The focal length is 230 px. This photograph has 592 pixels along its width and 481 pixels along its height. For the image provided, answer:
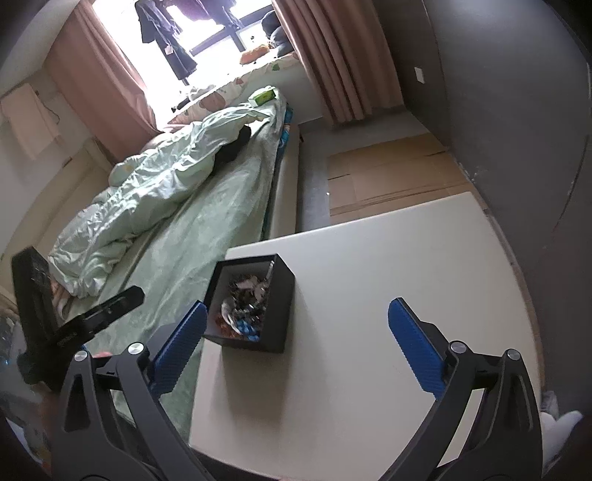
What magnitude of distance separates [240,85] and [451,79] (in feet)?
4.56

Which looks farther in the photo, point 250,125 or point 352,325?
point 250,125

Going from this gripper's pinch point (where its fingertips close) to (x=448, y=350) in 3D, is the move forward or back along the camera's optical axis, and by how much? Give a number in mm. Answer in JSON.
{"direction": "back", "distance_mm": 69}

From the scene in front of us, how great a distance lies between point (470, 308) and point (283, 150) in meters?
0.99

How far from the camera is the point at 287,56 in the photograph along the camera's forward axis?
3.936 ft

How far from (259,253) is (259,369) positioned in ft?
0.65

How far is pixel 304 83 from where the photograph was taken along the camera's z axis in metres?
1.36

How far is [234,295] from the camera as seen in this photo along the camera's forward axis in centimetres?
32.4

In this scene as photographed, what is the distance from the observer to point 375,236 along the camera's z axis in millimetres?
318

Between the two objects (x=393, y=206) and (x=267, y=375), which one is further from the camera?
(x=393, y=206)

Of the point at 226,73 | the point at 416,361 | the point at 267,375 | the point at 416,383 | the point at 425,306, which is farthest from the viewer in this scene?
the point at 226,73

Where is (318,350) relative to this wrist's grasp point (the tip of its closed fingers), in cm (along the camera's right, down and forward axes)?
(2.5, 10.0, 12.0)

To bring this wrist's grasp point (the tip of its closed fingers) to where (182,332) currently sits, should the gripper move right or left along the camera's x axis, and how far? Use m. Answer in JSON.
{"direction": "left", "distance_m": 0.051}

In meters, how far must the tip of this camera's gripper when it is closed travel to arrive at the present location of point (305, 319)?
0.17

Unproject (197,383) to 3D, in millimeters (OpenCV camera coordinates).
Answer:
(-152, 223, 270)

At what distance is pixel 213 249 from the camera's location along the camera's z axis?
465mm

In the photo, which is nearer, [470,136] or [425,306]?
[425,306]

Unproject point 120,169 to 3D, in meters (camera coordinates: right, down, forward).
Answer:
(-1.216, -0.467, 1.164)

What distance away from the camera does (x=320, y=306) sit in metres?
0.29

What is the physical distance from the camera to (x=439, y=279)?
238mm

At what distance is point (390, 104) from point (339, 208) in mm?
991

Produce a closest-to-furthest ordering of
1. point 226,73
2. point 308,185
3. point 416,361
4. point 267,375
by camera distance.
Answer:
1. point 416,361
2. point 267,375
3. point 308,185
4. point 226,73

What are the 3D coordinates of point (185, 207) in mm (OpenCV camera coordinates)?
(-349, -93, 649)

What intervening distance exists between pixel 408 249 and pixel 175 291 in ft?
1.45

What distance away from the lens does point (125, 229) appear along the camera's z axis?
700mm

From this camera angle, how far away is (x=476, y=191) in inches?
29.40

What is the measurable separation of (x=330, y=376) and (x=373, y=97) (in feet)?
5.40
